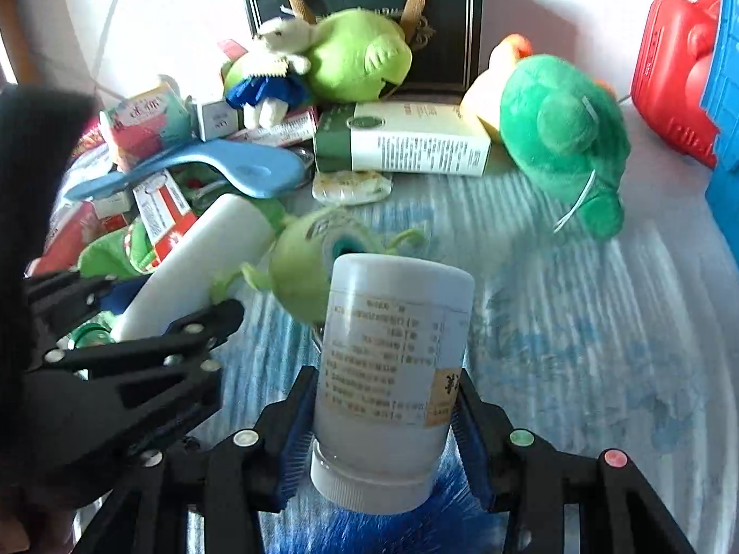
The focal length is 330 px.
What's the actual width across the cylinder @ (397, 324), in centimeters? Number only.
4.2
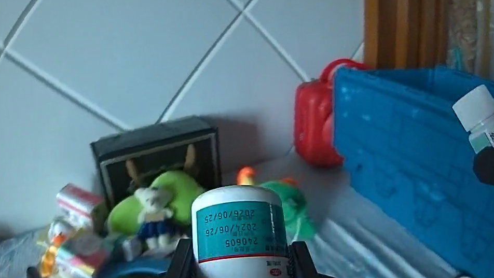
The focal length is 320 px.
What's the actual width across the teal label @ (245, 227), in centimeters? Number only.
1.8
